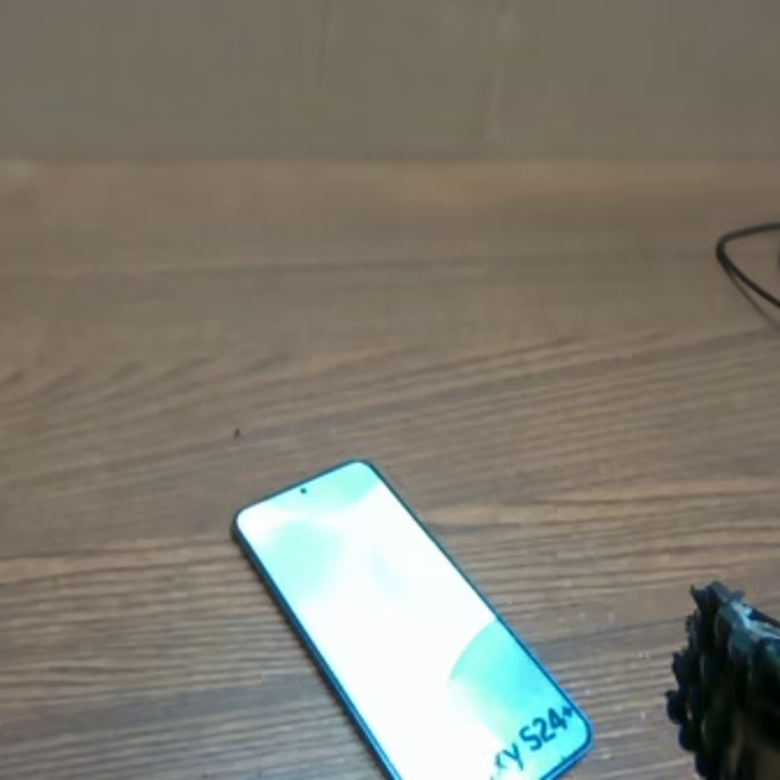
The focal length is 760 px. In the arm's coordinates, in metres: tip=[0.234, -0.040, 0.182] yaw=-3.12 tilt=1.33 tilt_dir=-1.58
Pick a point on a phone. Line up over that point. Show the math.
Phone: at (461, 711)
Where the gripper would land: below the image
Gap right in the image ≈ 0.071 m
Gap up in the image ≈ 0.079 m
Image right, in the arm's axes = (cos(yaw), sin(yaw)) = (cos(-3.12), sin(-3.12)) = (-1.000, -0.022)
Image up, in the arm's axes = (-sin(yaw), cos(yaw)) = (0.022, -1.000)
Move = gap right * image right + gap up * image up = 0.071 * (-1.000, -0.022) + 0.079 * (0.022, -1.000) = (-0.069, -0.081) m
New position = tip + move = (0.234, -0.040) + (-0.069, -0.081) = (0.165, -0.121) m
Length of the move = sqrt((-0.069)^2 + (-0.081)^2) = 0.106 m
Lined up to begin with (within 0.02 m)? 0.106 >= 0.02, so no
